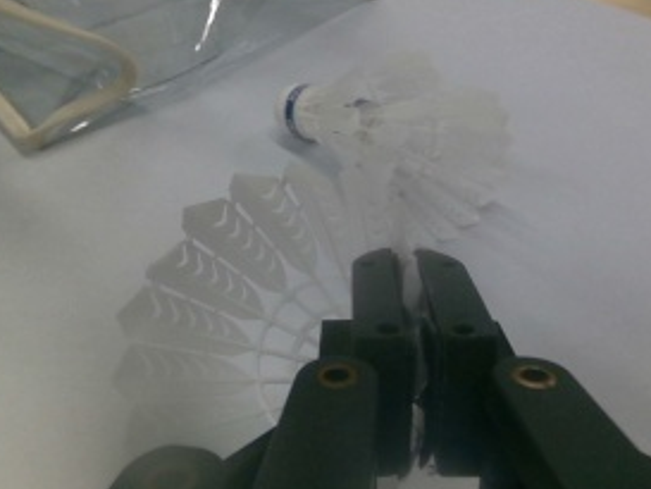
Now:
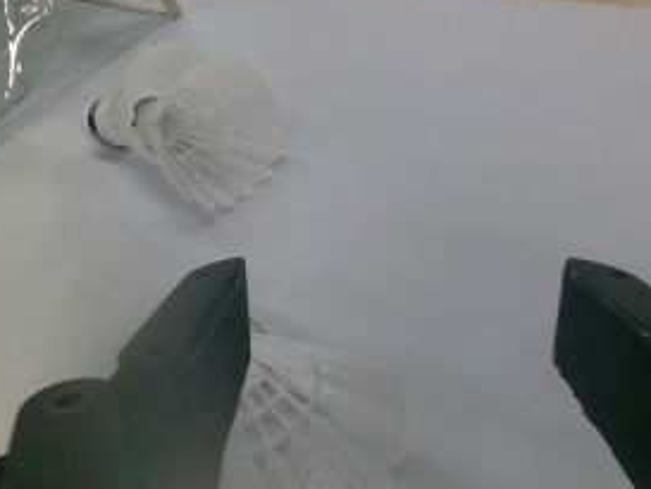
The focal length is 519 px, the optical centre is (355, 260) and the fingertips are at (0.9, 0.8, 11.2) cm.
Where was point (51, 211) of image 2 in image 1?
[227, 194]
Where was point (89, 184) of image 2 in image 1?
[269, 173]
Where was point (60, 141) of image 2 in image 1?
[242, 115]
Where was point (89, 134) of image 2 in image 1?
[281, 119]
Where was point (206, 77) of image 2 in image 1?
[437, 95]
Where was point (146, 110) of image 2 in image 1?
[360, 113]
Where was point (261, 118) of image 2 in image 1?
[483, 154]
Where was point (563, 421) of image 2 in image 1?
out of view
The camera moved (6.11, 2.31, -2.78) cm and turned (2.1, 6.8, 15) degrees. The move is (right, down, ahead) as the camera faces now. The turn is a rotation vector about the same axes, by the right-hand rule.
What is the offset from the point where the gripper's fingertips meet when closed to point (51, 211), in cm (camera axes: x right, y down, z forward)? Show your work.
Same point in image 1: (227, 194)
Lens distortion: small
With the camera's turn undone = (227, 194) rotated by (-2.1, -6.8, -15) degrees = (150, 256)
Shift in x = 150 - 51 = 99 px
Pixels from centre = 150 - 355 = -205 px
Depth = (focal length * move right - pixels from centre * move ahead) / shift = (519 * 6.11 - (-205) * (-2.78)) / 99 = (3171.09 - 569.9) / 99 = 2601.19 / 99 = 26.3 cm
Right of the camera: about -15.6 cm
Down from the camera: about -2.5 cm
From the fingertips = (right, down, depth) - fingertips = (-15.6, -2.5, 26.3) - (0.9, 0.8, 11.2) = (-16.5, -3.3, 15.1) cm
If I closed now, would that point be between the fingertips? no
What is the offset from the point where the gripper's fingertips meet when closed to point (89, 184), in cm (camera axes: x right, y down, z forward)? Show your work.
Same point in image 1: (269, 173)
Lens distortion: small
With the camera's turn undone = (269, 173) rotated by (-2.1, -6.8, -15) degrees = (188, 224)
Shift in x = 188 - 89 = 99 px
Pixels from centre = 188 - 355 = -167 px
Depth = (focal length * move right - pixels from centre * move ahead) / shift = (519 * 6.11 - (-167) * (-2.78)) / 99 = (3171.09 - 464.26) / 99 = 2706.83 / 99 = 27.3 cm
Right of the camera: about -14.1 cm
Down from the camera: about -4.0 cm
From the fingertips = (right, down, depth) - fingertips = (-14.1, -4.0, 27.3) - (0.9, 0.8, 11.2) = (-15.0, -4.8, 16.1) cm
If I closed now, would that point be between the fingertips? no
